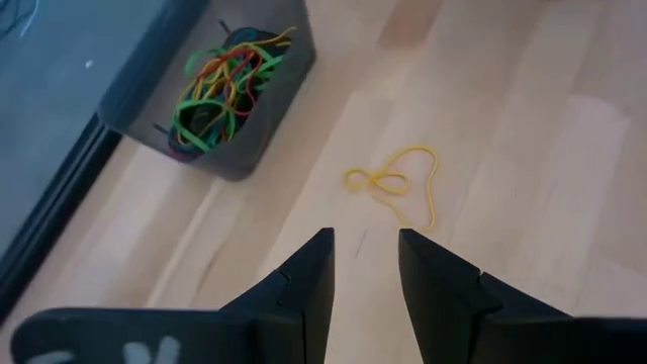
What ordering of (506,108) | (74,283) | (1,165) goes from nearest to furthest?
(506,108)
(74,283)
(1,165)

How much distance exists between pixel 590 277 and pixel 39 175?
590 millimetres

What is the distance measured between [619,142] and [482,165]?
107 mm

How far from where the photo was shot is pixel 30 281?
358mm

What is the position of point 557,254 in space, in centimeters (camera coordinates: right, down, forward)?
(18.0, 5.4, 25.3)

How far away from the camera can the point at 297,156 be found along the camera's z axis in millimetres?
330

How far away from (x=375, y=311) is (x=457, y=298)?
0.22m

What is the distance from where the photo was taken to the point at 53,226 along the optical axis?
0.36m

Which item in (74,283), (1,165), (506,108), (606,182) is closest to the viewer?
(606,182)

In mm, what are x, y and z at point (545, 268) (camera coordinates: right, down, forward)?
(170, 64, 251)

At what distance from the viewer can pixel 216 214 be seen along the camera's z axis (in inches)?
13.01

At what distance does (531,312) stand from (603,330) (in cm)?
2.5

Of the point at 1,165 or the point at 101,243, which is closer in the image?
the point at 101,243

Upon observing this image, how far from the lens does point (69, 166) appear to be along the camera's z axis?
14.98 inches

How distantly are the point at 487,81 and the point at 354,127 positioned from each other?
133 mm

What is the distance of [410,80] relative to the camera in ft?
1.07

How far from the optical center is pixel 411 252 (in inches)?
3.47

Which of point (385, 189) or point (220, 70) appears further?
point (220, 70)

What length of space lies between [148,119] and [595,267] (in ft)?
1.41

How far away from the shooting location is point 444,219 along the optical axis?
0.918ft

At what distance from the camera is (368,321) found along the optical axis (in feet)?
0.88

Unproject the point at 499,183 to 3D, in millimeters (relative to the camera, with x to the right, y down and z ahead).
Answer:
(148, -2, 278)

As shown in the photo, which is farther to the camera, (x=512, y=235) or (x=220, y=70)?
(x=220, y=70)
